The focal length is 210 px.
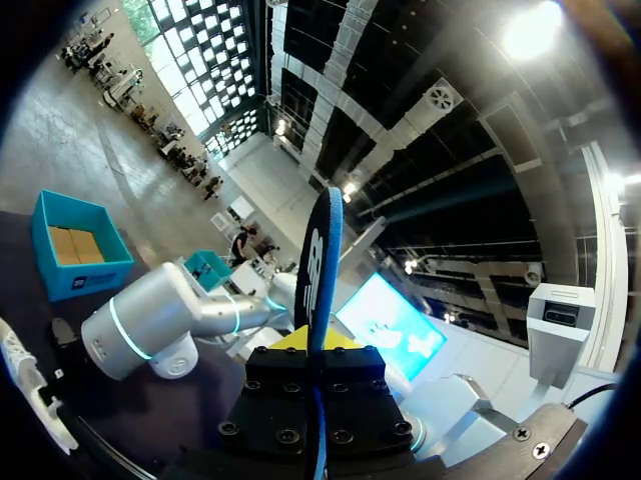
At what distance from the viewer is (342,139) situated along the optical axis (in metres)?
6.276

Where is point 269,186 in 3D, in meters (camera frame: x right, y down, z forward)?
(-1.907, -2.292, 7.914)

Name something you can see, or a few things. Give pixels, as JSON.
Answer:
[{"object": "insole", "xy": [323, 249]}]

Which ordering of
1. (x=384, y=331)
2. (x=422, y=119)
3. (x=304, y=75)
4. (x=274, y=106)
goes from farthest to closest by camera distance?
(x=274, y=106), (x=304, y=75), (x=422, y=119), (x=384, y=331)

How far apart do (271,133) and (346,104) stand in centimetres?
497.3

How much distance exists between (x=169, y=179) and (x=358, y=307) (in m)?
6.520

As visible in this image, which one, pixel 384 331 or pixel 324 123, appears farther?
pixel 324 123

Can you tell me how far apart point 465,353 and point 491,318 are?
5.756 meters

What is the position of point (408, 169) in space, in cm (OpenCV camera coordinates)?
(249.2, -211.3, 528.1)

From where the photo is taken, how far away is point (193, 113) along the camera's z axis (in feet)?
18.472

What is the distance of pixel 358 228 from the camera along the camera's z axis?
8550 mm

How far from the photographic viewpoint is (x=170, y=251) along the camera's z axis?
9.549ft

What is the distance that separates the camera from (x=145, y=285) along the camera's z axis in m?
0.192

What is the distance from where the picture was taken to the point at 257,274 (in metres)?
3.917

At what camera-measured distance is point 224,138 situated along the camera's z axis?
7.421 meters

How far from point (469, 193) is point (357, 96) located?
3.676 metres

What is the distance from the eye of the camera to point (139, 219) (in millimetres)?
2468
